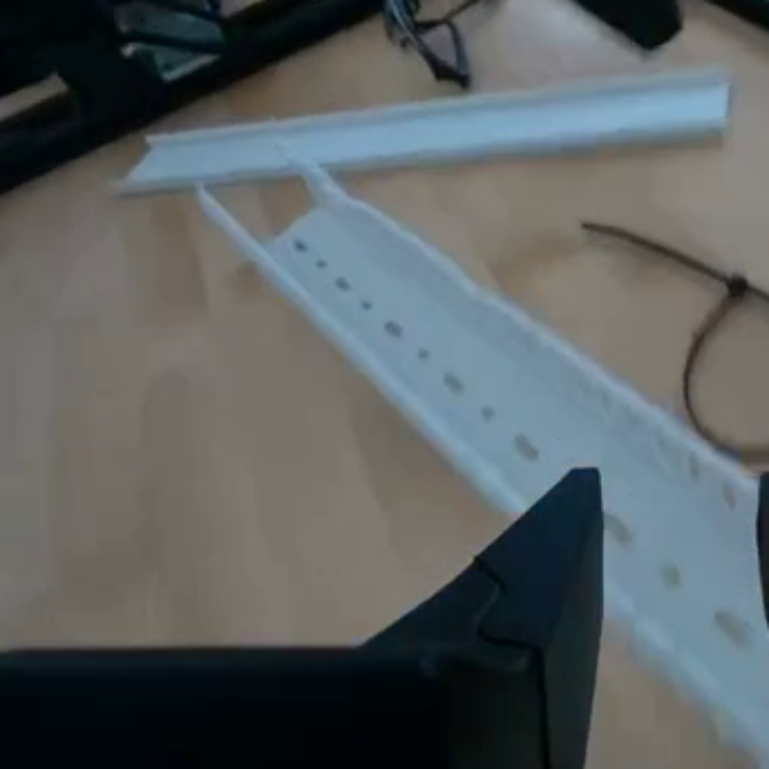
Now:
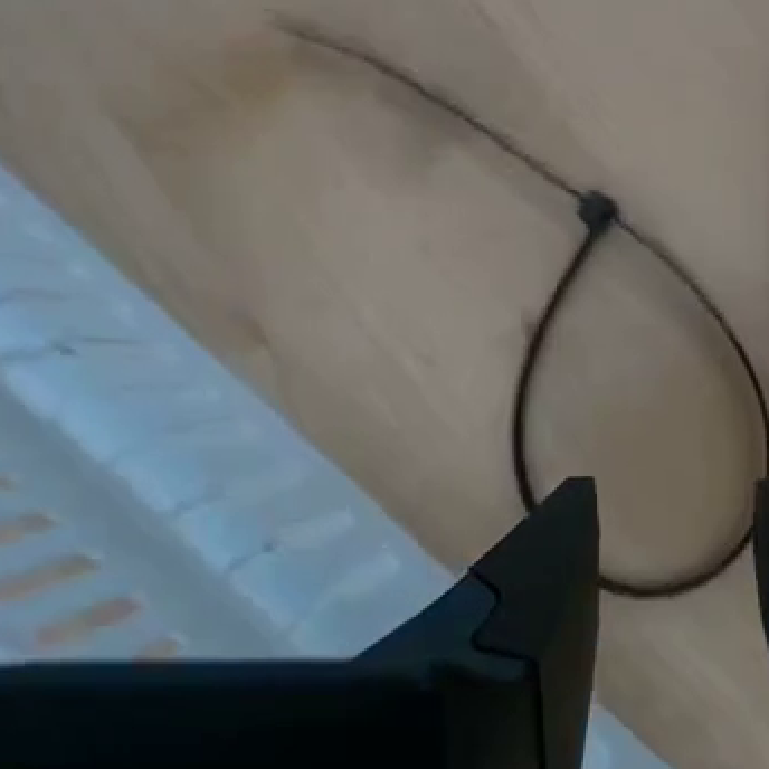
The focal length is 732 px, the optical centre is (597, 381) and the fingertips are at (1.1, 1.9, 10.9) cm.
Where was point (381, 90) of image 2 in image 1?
[621, 252]
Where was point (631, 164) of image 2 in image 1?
[754, 268]
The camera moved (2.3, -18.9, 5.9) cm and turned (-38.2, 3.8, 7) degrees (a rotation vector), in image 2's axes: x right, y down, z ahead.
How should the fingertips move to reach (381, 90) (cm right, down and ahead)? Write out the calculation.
Match in image 1: (621, 252)
Lens distortion: small
Without the rotation = (621, 252) rotated by (38.2, -3.8, -7) degrees = (506, -436)
Parallax in y = -436 - 90 = -526 px
Pixels from centre = -436 - 381 = -817 px
Depth = (focal length × move down - pixels from centre × move ahead) / parallax = (732 × (-18.9) - (-817) × 5.9) / (-526) = (-13834.8 - (-4820.3)) / (-526) = -9014.5 / (-526) = 17.1 cm
Right of the camera = (x - centre x) × depth / focal length = (381 - 597) × 17.1 / 732 = -5.0 cm
Down from the camera = (y - centre y) × depth / focal length = (90 - 381) × 17.1 / 732 = -6.8 cm
From the fingertips = (right, down, depth) - fingertips = (-5.0, -6.8, 17.1) - (1.1, 1.9, 10.9) = (-6.1, -8.7, 6.2) cm
Between the fingers? no
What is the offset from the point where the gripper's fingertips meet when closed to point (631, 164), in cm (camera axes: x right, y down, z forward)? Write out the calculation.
Match in image 1: (754, 268)
Lens distortion: small
Without the rotation = (754, 268) rotated by (38.2, -3.8, -7) degrees = (700, -423)
Parallax in y = -423 - 164 = -587 px
Pixels from centre = -423 - 381 = -804 px
Depth = (focal length × move down - pixels from centre × move ahead) / parallax = (732 × (-18.9) - (-804) × 5.9) / (-587) = (-13834.8 - (-4743.6)) / (-587) = -9091.2 / (-587) = 15.5 cm
Right of the camera = (x - centre x) × depth / focal length = (631 - 597) × 15.5 / 732 = 0.7 cm
Down from the camera = (y - centre y) × depth / focal length = (164 - 381) × 15.5 / 732 = -4.6 cm
From the fingertips = (right, down, depth) - fingertips = (0.7, -4.6, 15.5) - (1.1, 1.9, 10.9) = (-0.4, -6.5, 4.6) cm
Between the fingers? no
